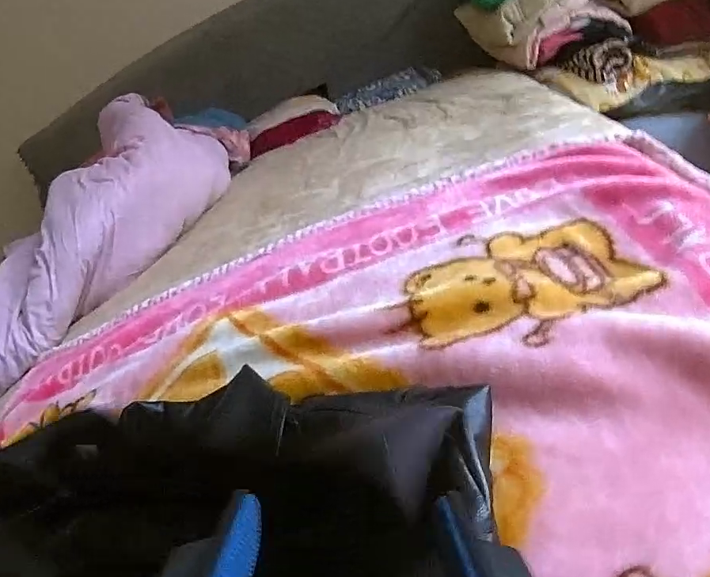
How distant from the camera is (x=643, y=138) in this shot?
54.5 cm

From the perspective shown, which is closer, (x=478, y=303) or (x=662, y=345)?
(x=662, y=345)

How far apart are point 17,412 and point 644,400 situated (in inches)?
29.91

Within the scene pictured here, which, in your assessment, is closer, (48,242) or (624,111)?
(48,242)

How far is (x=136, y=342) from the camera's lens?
606mm

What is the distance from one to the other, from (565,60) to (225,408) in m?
1.404

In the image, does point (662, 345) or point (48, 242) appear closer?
point (662, 345)

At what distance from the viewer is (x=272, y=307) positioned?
1.710 feet

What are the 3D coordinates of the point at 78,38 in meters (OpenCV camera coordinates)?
(-1.292, -1.288, 1.860)

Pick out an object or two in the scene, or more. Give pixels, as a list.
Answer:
- jacket (161, 482)

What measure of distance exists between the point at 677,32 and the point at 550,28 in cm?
42.2

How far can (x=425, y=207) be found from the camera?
60.3 centimetres

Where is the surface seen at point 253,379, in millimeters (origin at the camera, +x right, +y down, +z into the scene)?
(-77, 68, 359)

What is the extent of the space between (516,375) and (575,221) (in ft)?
0.770

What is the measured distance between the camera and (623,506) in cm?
18.8

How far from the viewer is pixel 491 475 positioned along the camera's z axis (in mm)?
235

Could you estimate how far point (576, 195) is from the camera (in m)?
0.483

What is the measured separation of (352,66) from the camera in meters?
1.776
